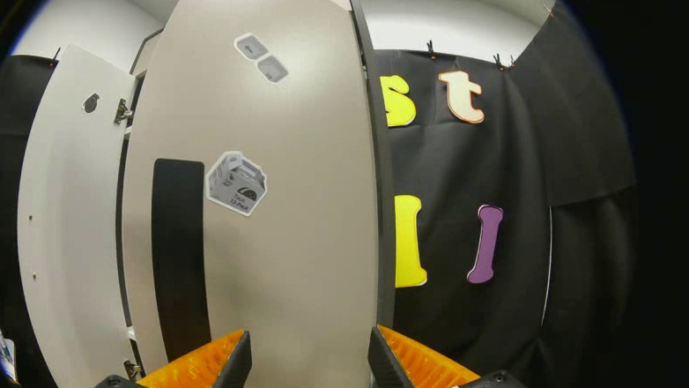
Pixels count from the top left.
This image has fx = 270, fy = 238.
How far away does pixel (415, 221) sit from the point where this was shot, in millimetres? about 826mm
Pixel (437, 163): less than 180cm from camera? yes
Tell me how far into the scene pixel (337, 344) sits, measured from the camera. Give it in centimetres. about 22.4cm
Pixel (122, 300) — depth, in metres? about 0.363m
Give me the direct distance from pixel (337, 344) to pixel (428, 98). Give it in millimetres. about 976mm
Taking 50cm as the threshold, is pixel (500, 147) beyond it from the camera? yes
